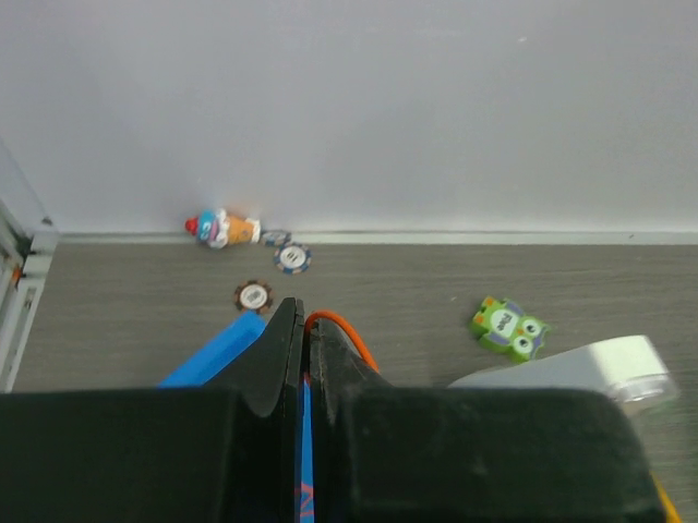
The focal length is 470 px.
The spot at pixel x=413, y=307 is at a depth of 0.50 m.
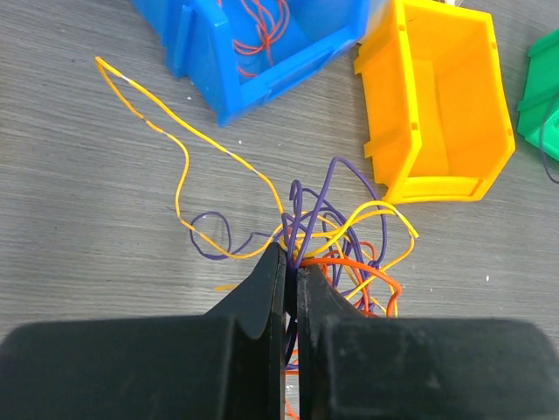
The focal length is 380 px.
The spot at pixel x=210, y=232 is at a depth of 0.31 m.
